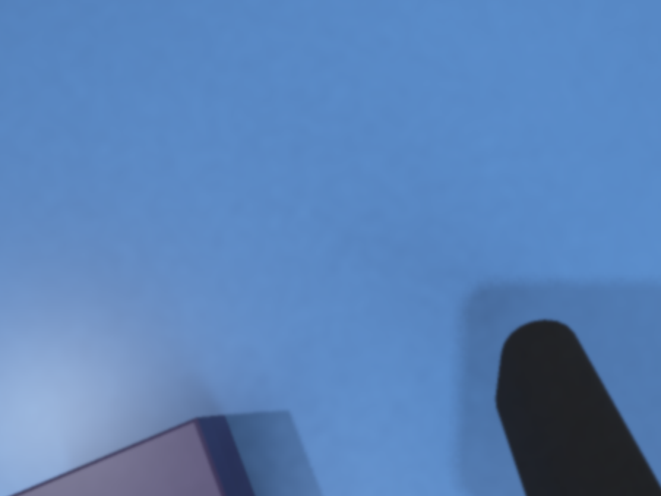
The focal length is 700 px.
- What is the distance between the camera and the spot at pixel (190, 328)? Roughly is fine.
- Roughly 0.13m
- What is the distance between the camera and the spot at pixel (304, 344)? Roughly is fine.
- Roughly 0.13m
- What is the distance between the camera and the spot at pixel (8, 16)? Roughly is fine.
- Roughly 0.14m
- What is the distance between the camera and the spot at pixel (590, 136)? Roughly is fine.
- Roughly 0.14m
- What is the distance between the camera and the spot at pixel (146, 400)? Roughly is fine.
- Roughly 0.13m
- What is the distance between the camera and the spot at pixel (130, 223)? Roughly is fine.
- Roughly 0.13m
